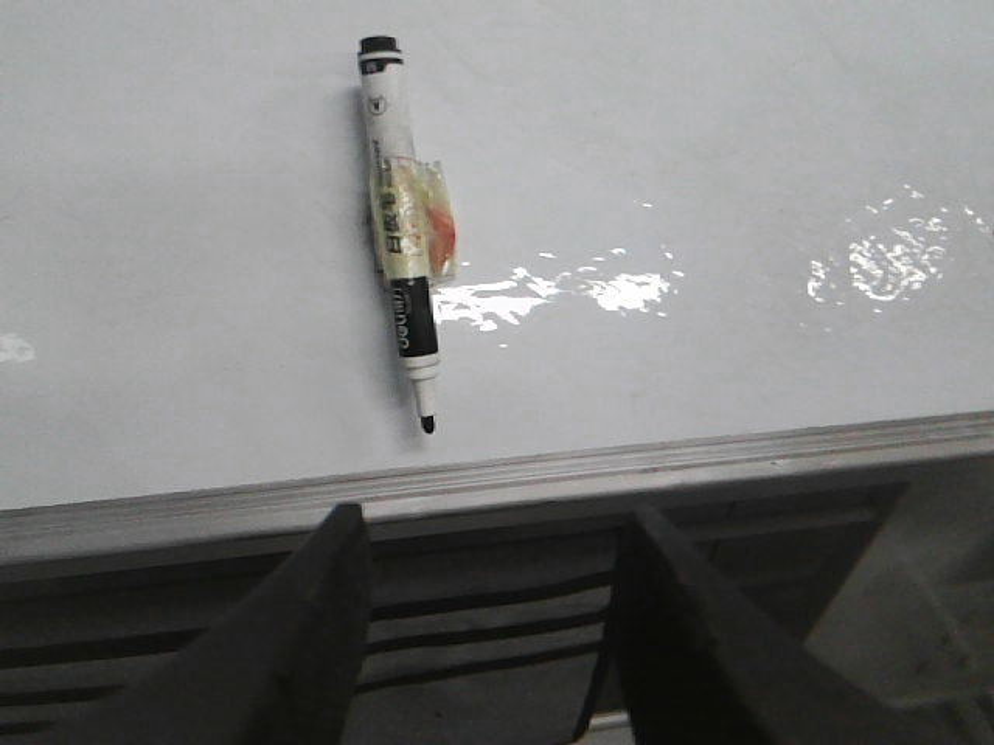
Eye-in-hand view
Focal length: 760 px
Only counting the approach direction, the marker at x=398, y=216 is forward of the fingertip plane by 16 cm.
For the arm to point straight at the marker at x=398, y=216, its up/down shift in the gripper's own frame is 2 cm up.
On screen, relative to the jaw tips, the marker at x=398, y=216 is higher.
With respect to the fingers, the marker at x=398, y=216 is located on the left.
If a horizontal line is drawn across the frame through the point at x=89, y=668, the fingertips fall above it.
